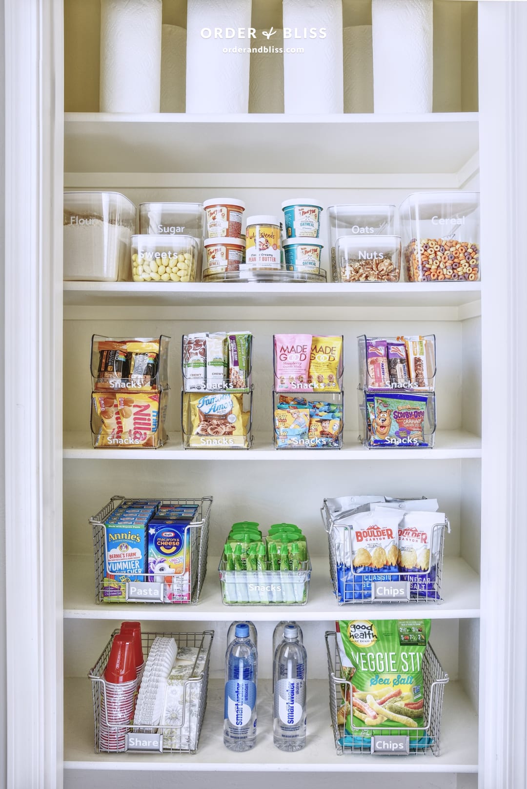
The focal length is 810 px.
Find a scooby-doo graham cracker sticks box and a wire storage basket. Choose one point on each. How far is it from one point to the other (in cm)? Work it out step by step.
Scooby-doo graham cracker sticks box: pixel (396, 420), depth ≈ 198.1 cm
Wire storage basket: pixel (391, 735), depth ≈ 196.7 cm
Difference in the image plane ≈ 76.5 cm
Depth difference = 198.1 - 196.7 = 1.4 cm
Straight-line distance = √(difference in the image plane² + depth difference²) = √(76.5² + 1.4²) = 76.5 cm
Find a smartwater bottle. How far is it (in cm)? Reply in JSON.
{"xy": [240, 692], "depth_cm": 196.5}
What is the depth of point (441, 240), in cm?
196.4
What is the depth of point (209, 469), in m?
2.314
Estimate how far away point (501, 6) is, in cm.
181.5
